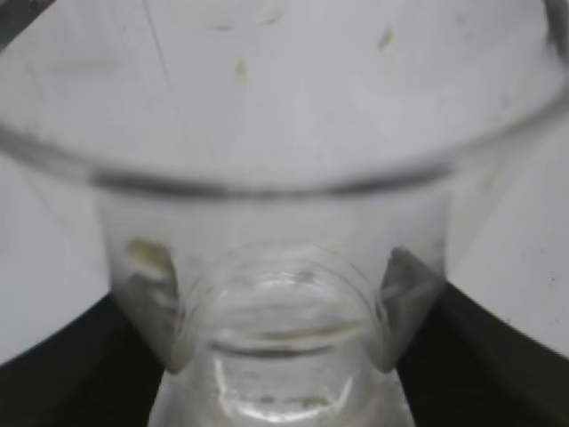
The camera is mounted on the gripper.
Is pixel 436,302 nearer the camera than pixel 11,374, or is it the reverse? Pretty sure it's pixel 11,374.
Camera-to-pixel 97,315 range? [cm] I'd estimate 8.6 cm.
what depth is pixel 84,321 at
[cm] It's 8.4 cm away.
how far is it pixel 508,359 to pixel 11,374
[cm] roughly 7.8 cm
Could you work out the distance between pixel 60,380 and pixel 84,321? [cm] Best guess: 2.0 cm.
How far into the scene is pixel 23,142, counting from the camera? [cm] Around 20.8 cm.
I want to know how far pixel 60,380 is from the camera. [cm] Looks like 6.5 cm.
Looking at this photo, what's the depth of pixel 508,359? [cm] The depth is 7.2 cm.
